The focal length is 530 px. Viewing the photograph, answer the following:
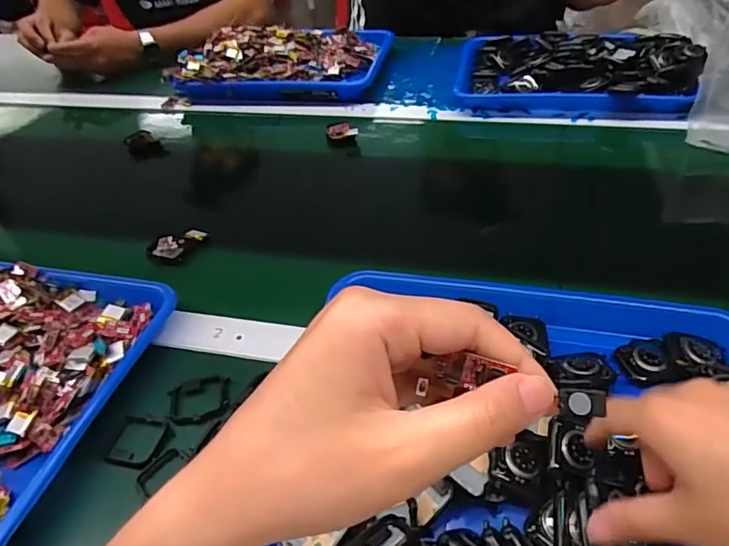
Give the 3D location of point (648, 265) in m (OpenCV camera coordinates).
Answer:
(0.928, -0.026, 1.653)

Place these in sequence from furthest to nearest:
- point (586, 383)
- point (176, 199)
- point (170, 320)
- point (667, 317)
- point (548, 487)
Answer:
point (176, 199), point (170, 320), point (667, 317), point (586, 383), point (548, 487)

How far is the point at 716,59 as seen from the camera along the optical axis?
609 millimetres

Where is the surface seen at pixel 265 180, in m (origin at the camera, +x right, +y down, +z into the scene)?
(-0.311, -0.294, 1.690)

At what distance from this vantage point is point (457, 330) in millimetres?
169

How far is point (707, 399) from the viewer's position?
0.233 m

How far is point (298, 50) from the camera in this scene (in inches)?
36.37

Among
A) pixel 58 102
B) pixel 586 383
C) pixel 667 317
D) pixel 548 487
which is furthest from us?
pixel 58 102

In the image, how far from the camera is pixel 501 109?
2.365ft

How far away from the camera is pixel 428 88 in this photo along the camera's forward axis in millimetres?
819

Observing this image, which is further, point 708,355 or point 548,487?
point 708,355

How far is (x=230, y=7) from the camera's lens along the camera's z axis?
1.067 meters

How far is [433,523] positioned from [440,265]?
887 millimetres

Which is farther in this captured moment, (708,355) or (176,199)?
(176,199)

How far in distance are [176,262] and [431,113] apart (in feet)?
1.317

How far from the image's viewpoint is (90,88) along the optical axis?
1.113m

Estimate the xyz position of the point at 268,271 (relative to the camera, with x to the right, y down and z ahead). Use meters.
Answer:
(-0.108, -0.002, 0.603)

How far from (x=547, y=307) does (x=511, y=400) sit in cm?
27.8

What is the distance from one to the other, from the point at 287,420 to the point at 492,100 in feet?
2.189

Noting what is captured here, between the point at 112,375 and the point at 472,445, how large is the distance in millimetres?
360

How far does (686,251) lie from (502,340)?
177.0 centimetres

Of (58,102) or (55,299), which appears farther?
(58,102)

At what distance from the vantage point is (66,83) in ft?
3.620
